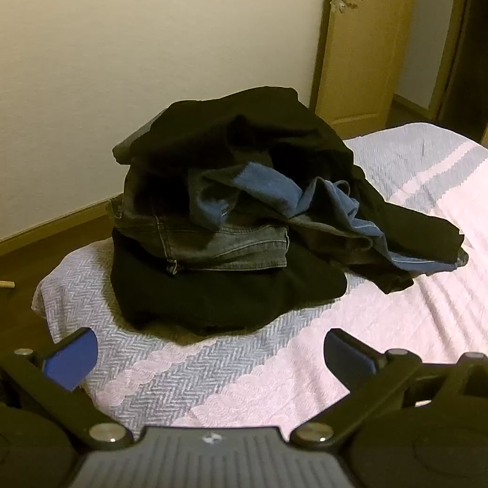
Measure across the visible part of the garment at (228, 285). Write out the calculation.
Actual size ≈ 36.1 cm
Endpoints: (110, 278), (344, 292)
Size in the image = √((344 − 110)² + (292 − 278)²) = 234 px
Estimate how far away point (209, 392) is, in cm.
44.2
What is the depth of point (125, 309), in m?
0.479
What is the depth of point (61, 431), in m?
0.064
